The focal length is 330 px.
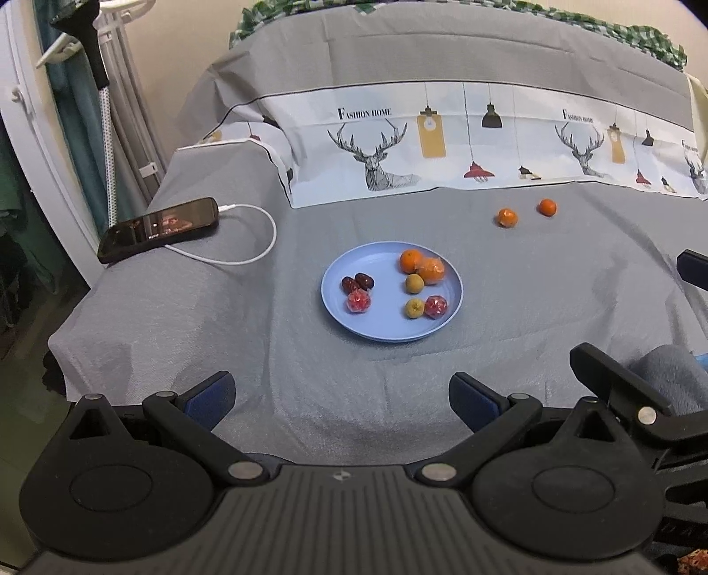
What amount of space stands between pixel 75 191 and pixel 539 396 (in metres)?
1.232

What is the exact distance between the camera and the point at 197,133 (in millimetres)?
743

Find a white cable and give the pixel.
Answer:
[274,226]

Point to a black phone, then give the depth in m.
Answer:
[159,229], 0.354 m

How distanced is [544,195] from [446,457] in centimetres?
76.9

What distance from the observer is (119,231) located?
35.2 centimetres

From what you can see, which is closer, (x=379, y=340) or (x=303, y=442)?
(x=303, y=442)

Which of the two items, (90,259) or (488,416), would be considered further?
(90,259)

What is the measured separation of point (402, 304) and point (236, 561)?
1.436 ft

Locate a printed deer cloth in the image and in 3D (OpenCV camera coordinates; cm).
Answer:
(443,146), at (24.3, -36.6, 73.0)

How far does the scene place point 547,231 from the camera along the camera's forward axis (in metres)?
0.549

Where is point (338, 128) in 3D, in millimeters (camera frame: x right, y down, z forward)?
(-15, -395, 710)

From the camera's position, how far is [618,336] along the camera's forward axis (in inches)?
13.99

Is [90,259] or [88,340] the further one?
[90,259]

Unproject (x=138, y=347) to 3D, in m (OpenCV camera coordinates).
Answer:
(-0.187, 0.048, 0.254)

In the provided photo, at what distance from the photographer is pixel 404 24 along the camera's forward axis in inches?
23.01

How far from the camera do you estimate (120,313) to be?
0.275 m

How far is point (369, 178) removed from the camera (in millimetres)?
730

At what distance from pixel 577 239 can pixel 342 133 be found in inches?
22.51

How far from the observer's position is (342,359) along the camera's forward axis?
1.350 ft

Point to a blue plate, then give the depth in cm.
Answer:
(381,327), 43.7 cm
